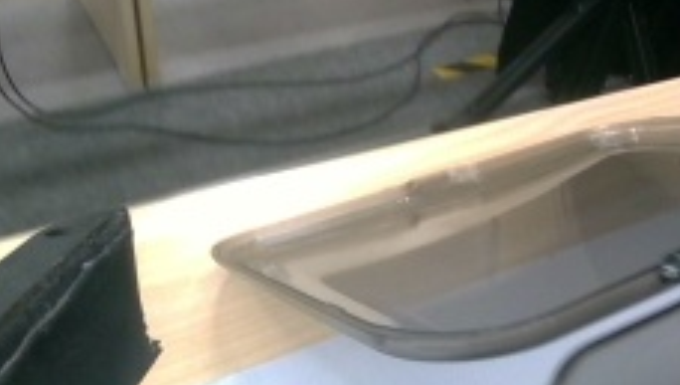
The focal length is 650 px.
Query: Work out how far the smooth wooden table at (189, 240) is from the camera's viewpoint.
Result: 258 millimeters.
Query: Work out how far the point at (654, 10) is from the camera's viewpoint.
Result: 1313 millimeters.
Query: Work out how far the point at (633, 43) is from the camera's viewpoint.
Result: 1298 millimeters.
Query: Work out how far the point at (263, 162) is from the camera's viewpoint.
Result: 1308 millimeters.
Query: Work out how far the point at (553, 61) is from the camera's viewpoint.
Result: 1411 millimeters.
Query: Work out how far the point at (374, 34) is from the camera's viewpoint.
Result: 1714 millimeters.
